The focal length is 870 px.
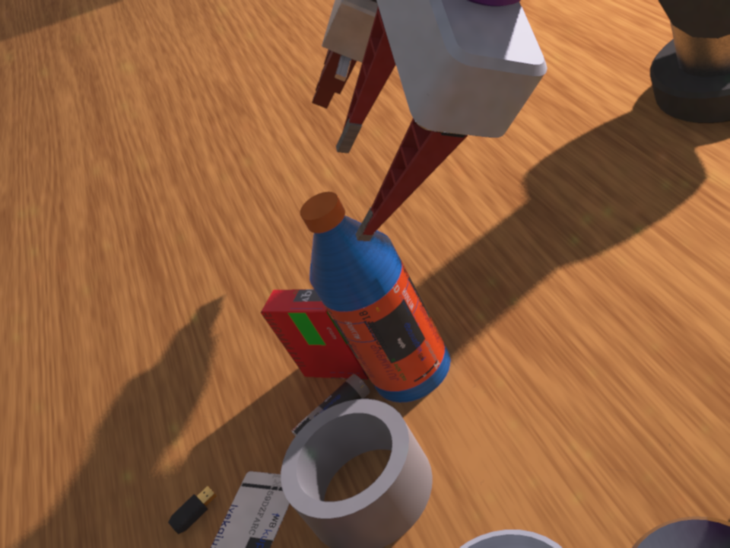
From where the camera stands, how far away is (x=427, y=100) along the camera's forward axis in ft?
1.31

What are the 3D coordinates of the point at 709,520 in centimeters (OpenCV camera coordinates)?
(16.7, 11.9, 41.9)

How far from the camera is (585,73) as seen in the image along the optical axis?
3.093 ft

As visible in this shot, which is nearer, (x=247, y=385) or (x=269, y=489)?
(x=269, y=489)

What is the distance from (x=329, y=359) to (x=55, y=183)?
29.27 inches

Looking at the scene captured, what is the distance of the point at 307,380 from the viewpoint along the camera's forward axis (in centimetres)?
77.1

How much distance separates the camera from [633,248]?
0.73 meters

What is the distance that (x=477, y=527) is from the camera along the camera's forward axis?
59.5 centimetres

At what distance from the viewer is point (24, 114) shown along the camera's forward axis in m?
1.58

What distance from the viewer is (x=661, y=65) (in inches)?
32.87

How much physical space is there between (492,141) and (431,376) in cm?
32.9

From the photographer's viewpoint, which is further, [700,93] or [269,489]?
[700,93]

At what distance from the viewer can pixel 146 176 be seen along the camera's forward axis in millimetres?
1197

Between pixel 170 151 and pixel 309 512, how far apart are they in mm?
747

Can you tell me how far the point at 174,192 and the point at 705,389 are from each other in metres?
0.74

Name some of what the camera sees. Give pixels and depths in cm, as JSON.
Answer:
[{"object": "plug", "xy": [191, 511], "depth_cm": 70.1}]

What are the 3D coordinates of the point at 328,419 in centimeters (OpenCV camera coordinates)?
(-2.7, 11.1, 65.7)

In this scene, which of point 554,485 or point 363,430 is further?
point 363,430
